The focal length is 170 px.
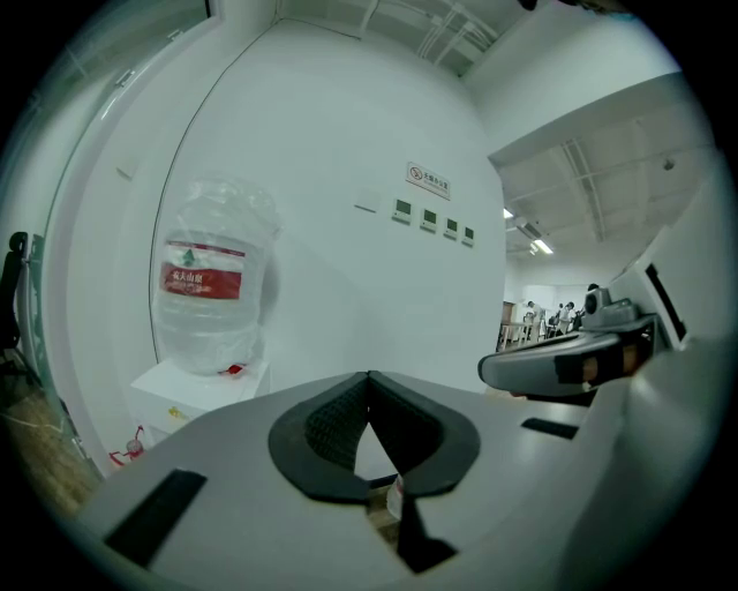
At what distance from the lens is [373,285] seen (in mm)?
612

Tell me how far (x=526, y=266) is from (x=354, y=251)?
19.909 feet

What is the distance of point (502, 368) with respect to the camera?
9.6 cm

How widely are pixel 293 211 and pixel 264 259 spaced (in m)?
0.224

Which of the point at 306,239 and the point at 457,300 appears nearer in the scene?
the point at 306,239

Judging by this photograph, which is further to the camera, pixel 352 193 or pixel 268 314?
pixel 352 193

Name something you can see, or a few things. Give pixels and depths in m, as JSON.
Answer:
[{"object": "bottle", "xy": [206, 287], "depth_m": 0.254}]

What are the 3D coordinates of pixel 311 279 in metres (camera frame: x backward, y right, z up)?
(-0.542, -0.176, 0.040)

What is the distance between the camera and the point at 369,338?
613 millimetres

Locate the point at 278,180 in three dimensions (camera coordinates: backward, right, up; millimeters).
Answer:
(-486, -295, 373)

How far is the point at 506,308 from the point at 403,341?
574.3 centimetres

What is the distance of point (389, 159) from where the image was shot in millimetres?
620

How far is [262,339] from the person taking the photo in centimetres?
49.2

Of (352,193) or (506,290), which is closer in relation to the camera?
(352,193)

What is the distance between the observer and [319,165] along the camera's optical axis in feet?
1.739

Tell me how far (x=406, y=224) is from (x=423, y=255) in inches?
5.65

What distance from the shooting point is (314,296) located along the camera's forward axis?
0.546 m

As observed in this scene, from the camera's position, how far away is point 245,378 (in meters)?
0.348
